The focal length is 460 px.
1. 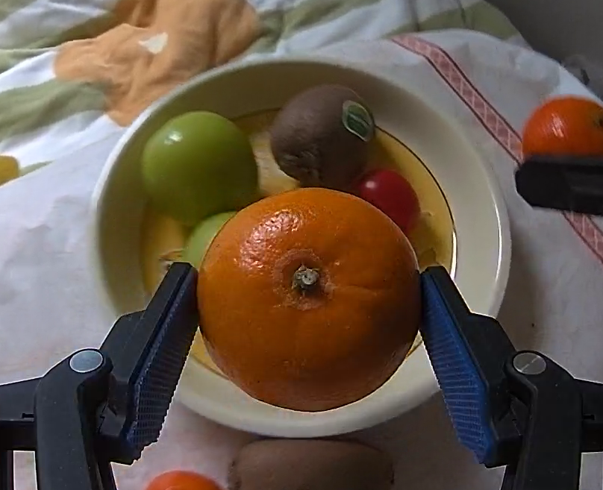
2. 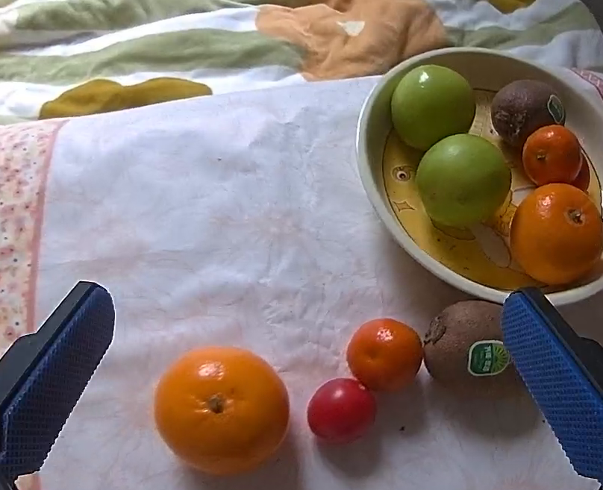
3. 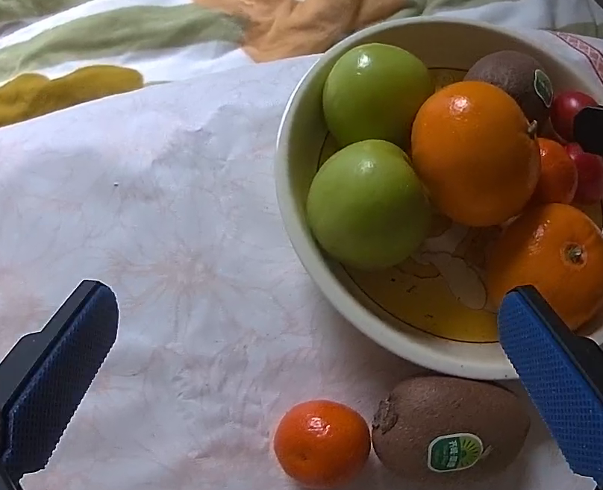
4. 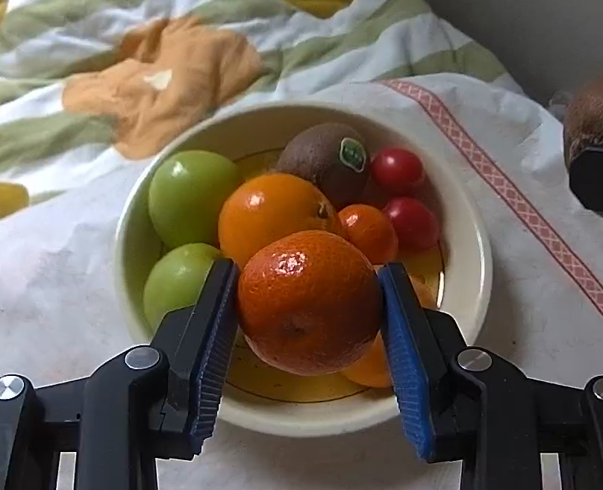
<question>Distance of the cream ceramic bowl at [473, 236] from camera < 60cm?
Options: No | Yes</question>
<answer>Yes</answer>
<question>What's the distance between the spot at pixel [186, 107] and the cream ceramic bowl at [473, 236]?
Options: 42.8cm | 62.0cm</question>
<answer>42.8cm</answer>
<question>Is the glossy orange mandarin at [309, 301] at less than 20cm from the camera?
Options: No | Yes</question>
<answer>Yes</answer>
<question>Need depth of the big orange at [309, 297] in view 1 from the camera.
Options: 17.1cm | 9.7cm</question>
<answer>9.7cm</answer>
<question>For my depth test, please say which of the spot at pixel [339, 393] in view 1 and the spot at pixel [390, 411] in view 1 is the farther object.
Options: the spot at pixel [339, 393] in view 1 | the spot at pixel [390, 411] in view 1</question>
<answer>the spot at pixel [390, 411] in view 1</answer>
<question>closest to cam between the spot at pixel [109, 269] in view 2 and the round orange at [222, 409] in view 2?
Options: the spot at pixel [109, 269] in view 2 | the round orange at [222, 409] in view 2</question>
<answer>the round orange at [222, 409] in view 2</answer>
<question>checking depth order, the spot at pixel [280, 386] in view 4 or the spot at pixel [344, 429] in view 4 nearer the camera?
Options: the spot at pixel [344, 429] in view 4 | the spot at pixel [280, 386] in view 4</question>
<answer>the spot at pixel [344, 429] in view 4</answer>
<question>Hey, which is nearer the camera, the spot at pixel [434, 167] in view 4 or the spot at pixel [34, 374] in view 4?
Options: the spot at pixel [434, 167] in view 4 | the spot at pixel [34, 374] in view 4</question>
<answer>the spot at pixel [34, 374] in view 4</answer>
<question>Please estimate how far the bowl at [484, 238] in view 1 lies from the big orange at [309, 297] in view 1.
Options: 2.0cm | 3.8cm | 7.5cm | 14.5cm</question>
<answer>14.5cm</answer>
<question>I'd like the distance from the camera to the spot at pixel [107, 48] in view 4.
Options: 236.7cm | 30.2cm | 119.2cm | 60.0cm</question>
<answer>60.0cm</answer>
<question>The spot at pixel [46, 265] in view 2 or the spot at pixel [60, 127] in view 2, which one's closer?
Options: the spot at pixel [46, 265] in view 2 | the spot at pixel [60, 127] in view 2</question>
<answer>the spot at pixel [46, 265] in view 2</answer>
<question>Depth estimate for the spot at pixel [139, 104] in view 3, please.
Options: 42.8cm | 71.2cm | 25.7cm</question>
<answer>25.7cm</answer>
